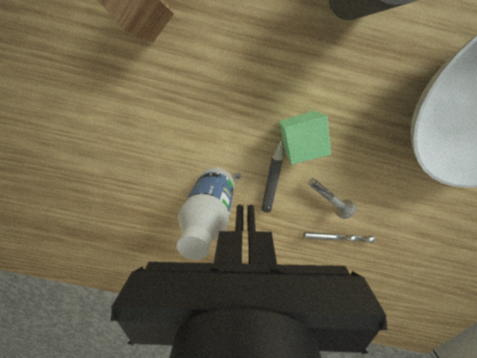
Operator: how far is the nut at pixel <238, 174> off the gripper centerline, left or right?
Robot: Close to 1.0 centimetres left.
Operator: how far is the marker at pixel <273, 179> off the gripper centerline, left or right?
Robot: Close to 3.8 centimetres right.
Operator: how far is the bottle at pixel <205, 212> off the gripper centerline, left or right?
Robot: Close to 4.0 centimetres left.
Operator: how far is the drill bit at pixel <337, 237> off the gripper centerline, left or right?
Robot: Close to 15.1 centimetres right.
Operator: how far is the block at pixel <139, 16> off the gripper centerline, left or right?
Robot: Close to 9.3 centimetres left.
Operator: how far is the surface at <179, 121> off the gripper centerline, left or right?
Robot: Close to 8.7 centimetres left.
